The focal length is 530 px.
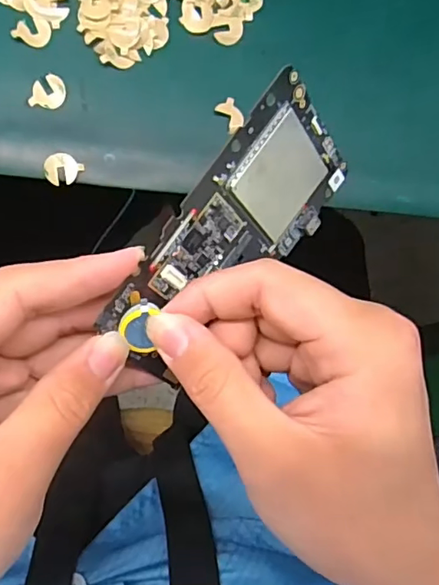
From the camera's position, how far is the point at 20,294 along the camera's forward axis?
0.167 meters

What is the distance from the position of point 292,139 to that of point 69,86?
140 mm

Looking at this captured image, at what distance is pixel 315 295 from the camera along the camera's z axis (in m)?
0.180

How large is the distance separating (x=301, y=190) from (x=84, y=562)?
0.280 meters

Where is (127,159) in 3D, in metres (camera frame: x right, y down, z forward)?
(-0.050, -0.072, 0.287)

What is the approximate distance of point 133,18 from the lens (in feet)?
0.950

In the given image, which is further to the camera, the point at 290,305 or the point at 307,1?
the point at 307,1

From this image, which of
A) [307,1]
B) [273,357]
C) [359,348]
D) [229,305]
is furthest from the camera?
[307,1]

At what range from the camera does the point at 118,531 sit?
0.369 meters

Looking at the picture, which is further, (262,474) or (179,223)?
(179,223)

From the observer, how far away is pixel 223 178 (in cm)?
20.2

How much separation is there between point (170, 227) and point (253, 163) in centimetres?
4.2

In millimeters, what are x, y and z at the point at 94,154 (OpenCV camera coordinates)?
(-68, -74, 283)

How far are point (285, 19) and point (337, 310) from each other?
0.673 ft

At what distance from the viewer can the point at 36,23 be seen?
28.3 cm

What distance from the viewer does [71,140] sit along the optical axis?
28.2 centimetres

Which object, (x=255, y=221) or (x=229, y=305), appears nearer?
(x=229, y=305)

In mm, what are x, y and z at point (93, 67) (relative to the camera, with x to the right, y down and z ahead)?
(-69, -122, 286)

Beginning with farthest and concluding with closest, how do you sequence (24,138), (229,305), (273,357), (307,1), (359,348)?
1. (307,1)
2. (24,138)
3. (273,357)
4. (229,305)
5. (359,348)

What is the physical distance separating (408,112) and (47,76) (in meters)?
0.202

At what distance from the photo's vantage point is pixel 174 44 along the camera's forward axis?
0.295 m

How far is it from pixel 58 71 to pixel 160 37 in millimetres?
59

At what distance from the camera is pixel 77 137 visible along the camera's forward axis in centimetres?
28.3
